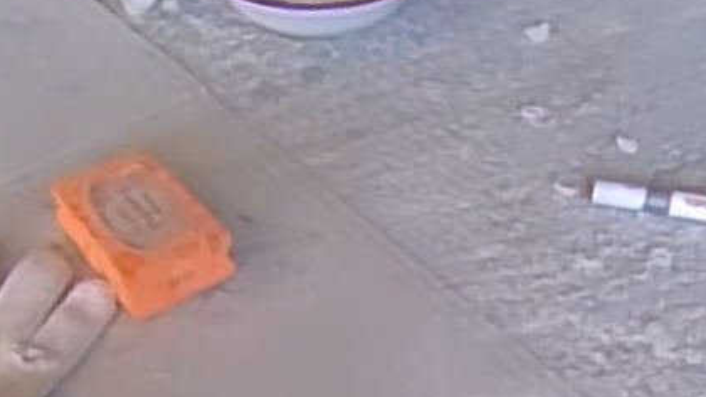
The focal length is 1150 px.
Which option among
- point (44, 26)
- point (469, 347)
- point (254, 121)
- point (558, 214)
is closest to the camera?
point (469, 347)

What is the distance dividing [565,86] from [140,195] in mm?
293

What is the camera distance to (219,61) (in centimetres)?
77.9

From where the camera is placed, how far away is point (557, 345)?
1.893 ft

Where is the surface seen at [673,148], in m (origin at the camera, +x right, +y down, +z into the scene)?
(0.194, -0.030, 0.697)

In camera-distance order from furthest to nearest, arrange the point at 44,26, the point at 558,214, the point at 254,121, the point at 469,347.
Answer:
the point at 44,26 > the point at 254,121 > the point at 558,214 > the point at 469,347

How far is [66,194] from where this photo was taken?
0.614 meters

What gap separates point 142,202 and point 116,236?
28 mm

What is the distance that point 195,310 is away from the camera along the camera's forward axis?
58.4 cm

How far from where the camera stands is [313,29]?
79.5cm

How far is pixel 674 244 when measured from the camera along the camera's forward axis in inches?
24.81

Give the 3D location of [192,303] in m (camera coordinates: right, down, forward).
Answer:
(-0.082, 0.054, 0.588)

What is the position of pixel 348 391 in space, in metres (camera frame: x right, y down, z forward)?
(-0.002, 0.092, 0.545)

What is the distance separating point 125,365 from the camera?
559mm

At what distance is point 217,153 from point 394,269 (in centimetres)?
14.3

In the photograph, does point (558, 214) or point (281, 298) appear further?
point (558, 214)

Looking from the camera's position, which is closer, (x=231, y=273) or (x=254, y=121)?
(x=231, y=273)

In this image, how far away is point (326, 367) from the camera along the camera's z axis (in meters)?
0.556

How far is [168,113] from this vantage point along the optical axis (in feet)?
2.404

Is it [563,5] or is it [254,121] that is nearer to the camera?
[254,121]

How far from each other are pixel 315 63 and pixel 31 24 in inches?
8.13

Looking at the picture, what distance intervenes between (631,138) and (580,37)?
0.374 feet

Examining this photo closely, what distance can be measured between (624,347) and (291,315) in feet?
0.555
